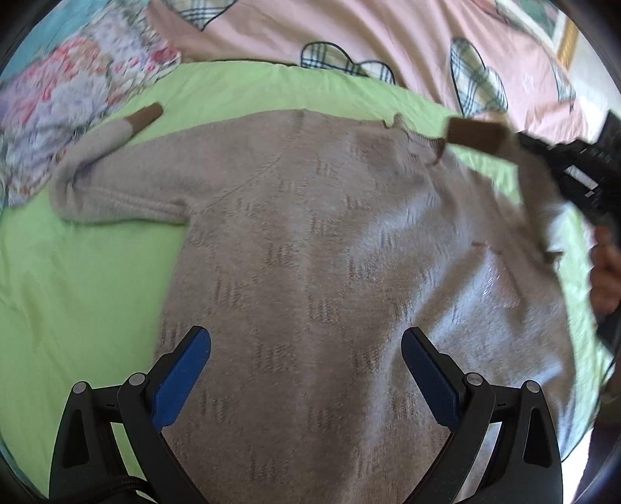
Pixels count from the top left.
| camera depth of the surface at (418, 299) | 175 mm. |
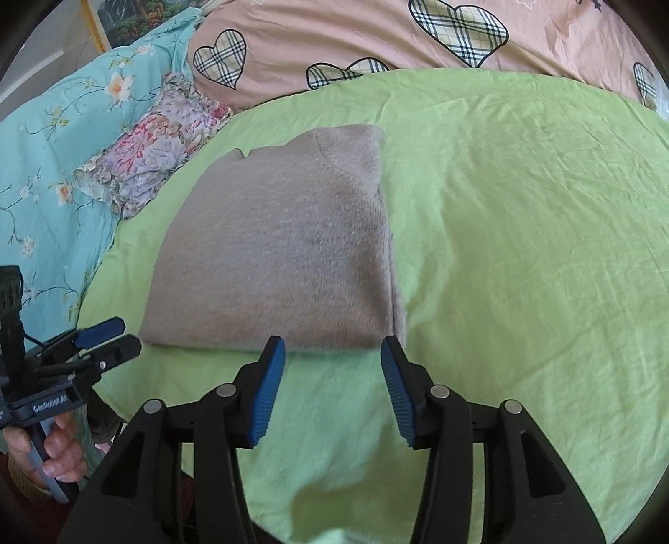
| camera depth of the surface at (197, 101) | 570 mm. |
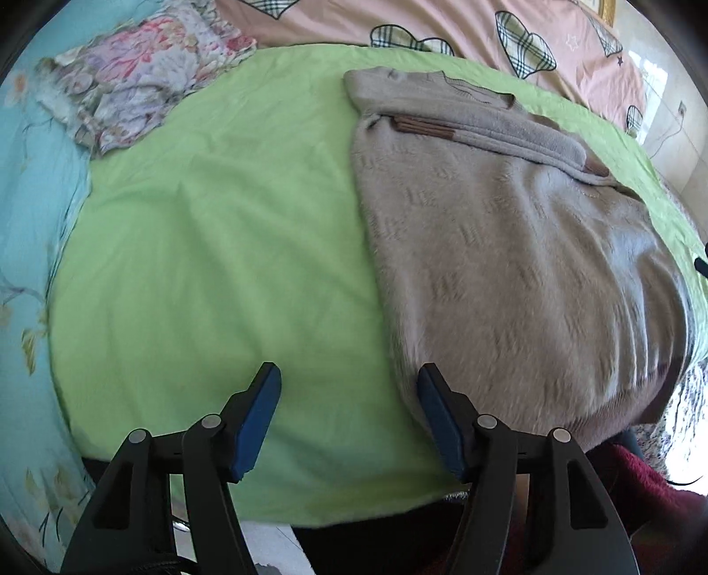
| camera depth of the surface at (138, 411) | 109 mm. |
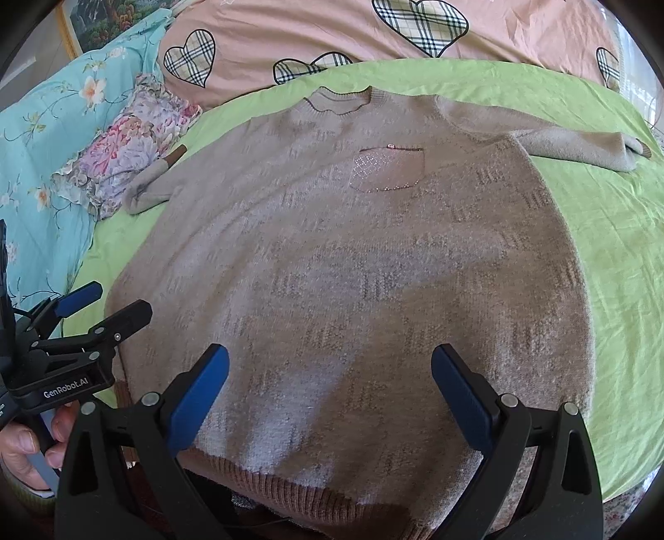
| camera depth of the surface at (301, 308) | 173 mm. |
